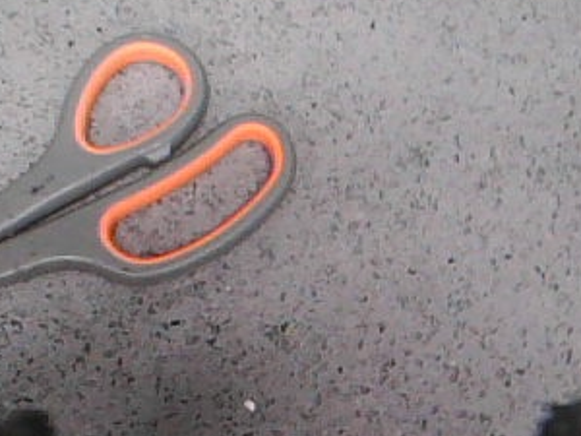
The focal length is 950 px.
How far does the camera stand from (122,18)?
1.061ft

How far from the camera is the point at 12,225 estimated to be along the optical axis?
290 mm

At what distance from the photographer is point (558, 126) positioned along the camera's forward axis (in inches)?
13.04

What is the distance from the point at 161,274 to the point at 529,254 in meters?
0.122

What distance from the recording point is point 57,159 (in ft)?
0.974

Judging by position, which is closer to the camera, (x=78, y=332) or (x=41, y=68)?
(x=78, y=332)

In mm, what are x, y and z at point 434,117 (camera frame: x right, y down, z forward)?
(50, -35, 327)

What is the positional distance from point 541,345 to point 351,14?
0.426 ft

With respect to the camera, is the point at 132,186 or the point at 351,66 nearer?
the point at 132,186

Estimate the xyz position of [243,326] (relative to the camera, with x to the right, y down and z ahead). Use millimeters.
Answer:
(-15, 34, 298)

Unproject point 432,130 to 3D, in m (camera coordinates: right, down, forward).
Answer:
(0.049, -0.030, 0.325)

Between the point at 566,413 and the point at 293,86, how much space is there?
0.139m

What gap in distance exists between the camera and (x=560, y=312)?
312 mm

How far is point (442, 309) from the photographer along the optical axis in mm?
307

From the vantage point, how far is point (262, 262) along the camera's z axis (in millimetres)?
305

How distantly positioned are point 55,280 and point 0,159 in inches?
1.70

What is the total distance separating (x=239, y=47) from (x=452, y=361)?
0.415 ft

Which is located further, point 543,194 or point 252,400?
point 543,194

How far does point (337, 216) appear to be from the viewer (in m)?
0.312

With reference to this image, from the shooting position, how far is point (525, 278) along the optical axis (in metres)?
0.314

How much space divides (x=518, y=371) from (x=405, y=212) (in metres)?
0.062
